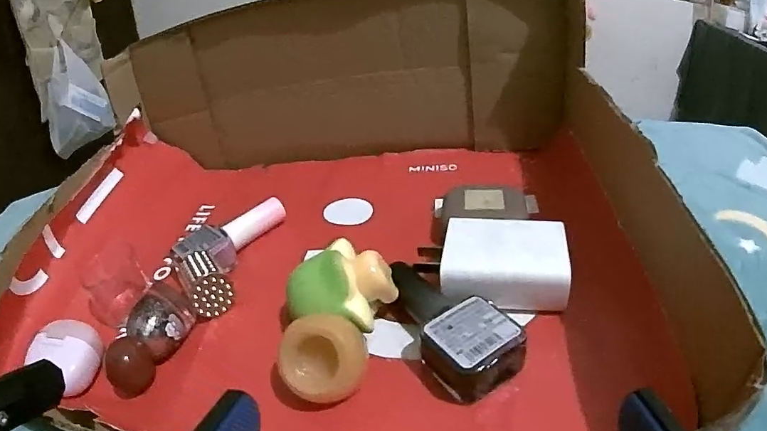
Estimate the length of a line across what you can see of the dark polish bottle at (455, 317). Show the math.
Actual size ≈ 3.2 cm
Endpoints: (420, 348), (479, 297)
Size in pixels = √((479 − 420)² + (348 − 297)²) = 78 px
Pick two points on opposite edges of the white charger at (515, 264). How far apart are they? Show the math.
Actual size ≈ 5.7 cm
Endpoints: (440, 262), (570, 267)
Size in pixels = √((570 − 440)² + (267 − 262)²) = 130 px
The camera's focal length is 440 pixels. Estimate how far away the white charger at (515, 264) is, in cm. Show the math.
Distance = focal length × actual size ÷ size in pixels = 440 × 5.7 ÷ 130 = 19.3 cm
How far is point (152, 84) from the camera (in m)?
0.285
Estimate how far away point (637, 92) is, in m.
1.200
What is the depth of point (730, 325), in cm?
10.6
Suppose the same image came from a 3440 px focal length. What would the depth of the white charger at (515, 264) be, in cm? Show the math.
Distance = focal length × actual size ÷ size in pixels = 3440 × 5.7 ÷ 130 = 150.8 cm
